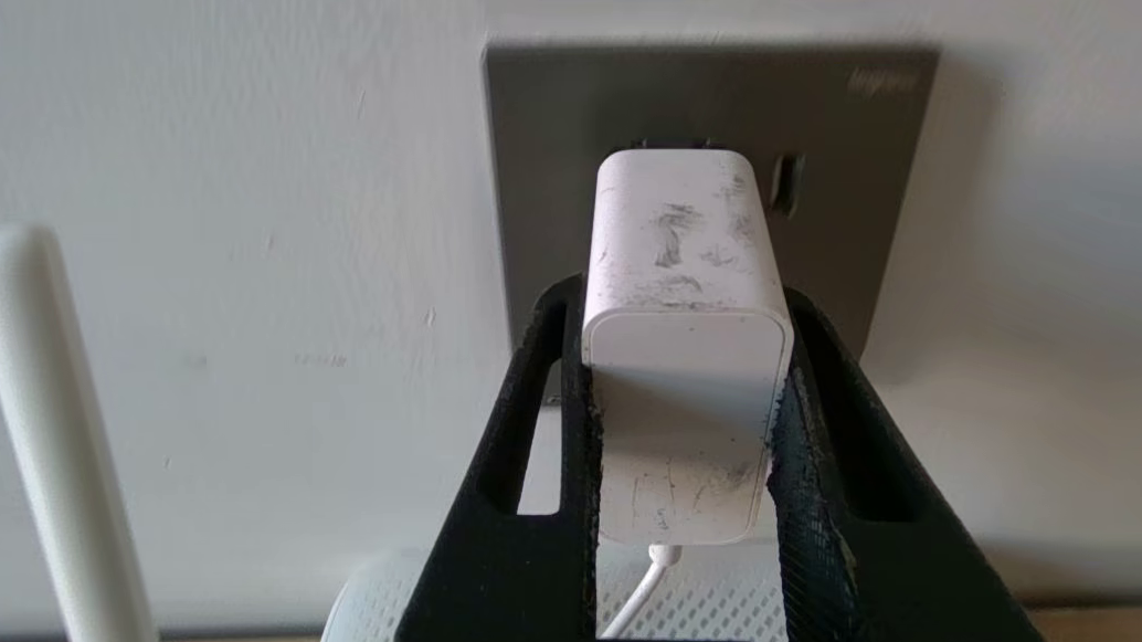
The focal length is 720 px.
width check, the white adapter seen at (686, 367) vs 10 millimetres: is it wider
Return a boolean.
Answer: true
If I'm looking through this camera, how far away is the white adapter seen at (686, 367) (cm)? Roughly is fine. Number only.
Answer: 10
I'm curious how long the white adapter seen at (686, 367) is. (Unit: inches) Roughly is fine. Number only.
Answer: 3
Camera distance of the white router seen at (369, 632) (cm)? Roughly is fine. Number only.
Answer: 22
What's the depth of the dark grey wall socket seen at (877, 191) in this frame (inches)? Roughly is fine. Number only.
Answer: 6
